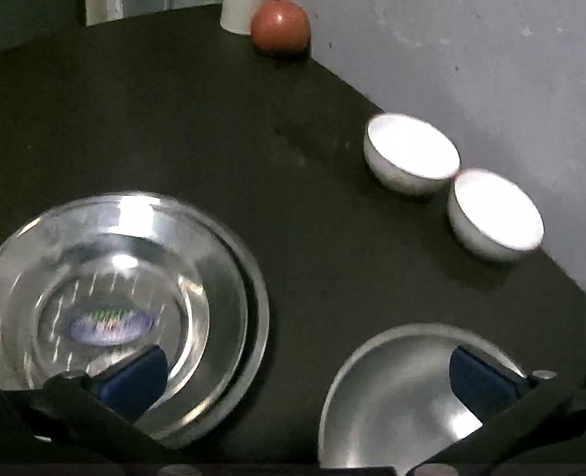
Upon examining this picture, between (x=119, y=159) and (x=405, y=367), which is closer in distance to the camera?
(x=405, y=367)

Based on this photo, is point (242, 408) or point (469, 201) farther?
point (469, 201)

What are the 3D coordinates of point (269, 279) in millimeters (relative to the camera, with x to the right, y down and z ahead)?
(-16, 27, 289)

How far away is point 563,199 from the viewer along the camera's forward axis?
33.3 cm

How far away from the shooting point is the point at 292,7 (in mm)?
458

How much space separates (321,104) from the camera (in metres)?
0.442

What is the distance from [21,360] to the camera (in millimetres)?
198

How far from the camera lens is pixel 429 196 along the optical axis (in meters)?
0.376

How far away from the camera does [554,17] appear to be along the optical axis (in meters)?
0.273

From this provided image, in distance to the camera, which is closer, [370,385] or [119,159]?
[370,385]

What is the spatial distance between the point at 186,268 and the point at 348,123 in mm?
243

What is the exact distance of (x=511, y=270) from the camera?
0.337 metres

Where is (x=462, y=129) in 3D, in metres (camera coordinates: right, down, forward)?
(0.164, -0.106, 0.393)

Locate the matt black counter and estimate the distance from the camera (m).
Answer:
[163,122], 0.377 m

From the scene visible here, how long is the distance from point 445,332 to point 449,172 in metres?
0.172

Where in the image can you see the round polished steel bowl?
(398, 397)

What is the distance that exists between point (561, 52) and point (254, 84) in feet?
1.002

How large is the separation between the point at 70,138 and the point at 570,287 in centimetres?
46.7

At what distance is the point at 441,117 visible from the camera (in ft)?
1.335
